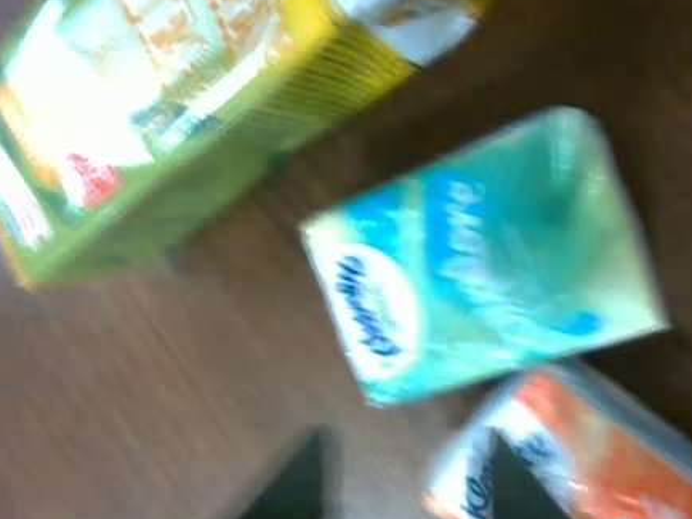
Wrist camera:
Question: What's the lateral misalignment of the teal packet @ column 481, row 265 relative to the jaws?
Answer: Right by 18 mm

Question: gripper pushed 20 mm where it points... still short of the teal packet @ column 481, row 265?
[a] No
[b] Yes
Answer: b

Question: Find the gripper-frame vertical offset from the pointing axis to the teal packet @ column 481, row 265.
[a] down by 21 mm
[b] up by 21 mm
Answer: b

